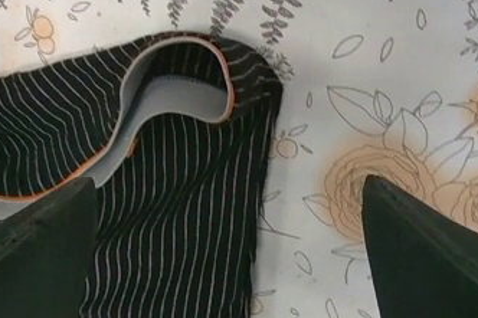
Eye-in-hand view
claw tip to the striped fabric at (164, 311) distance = 10.7 cm
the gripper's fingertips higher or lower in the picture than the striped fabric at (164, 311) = higher
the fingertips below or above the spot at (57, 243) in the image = above
